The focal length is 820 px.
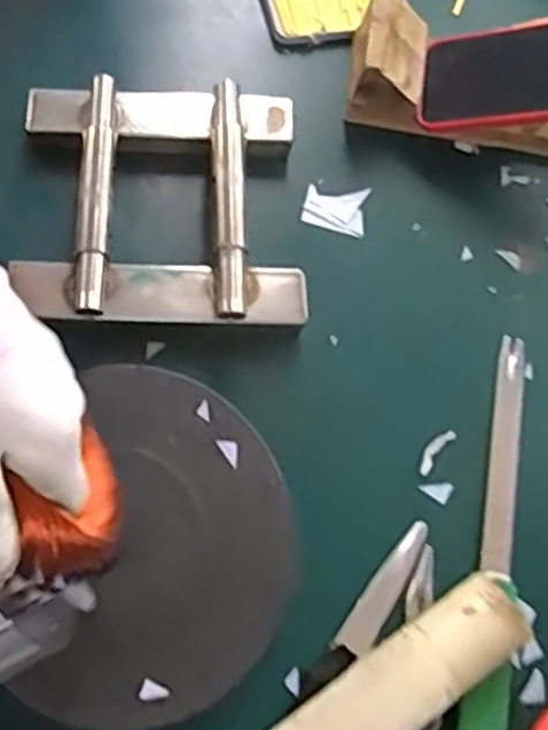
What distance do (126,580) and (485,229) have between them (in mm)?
346

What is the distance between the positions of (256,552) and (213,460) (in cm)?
5.8

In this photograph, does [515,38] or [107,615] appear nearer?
[107,615]

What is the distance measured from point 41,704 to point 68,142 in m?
0.351

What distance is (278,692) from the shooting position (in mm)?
504

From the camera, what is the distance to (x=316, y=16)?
25.17 inches

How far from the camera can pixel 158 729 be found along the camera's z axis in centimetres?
48.1

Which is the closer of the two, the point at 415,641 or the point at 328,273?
the point at 415,641

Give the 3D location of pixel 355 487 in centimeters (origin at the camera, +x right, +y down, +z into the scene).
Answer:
(4.8, 7.2, 54.6)

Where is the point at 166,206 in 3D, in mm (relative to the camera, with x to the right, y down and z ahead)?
(-76, -113, 575)

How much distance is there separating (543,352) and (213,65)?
12.35 inches

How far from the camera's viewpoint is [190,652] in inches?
19.03

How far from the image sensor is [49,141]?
559 mm

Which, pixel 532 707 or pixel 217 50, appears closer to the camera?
pixel 532 707

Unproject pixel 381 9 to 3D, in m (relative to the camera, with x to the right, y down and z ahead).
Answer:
(0.079, -0.257, 0.574)

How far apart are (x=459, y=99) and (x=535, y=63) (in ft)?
0.191

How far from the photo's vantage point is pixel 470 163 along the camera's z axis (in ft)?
2.068

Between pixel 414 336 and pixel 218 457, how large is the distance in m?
0.161

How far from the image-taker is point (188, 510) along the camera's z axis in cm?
51.2

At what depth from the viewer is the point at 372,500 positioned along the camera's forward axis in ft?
1.795

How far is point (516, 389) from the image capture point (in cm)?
58.4
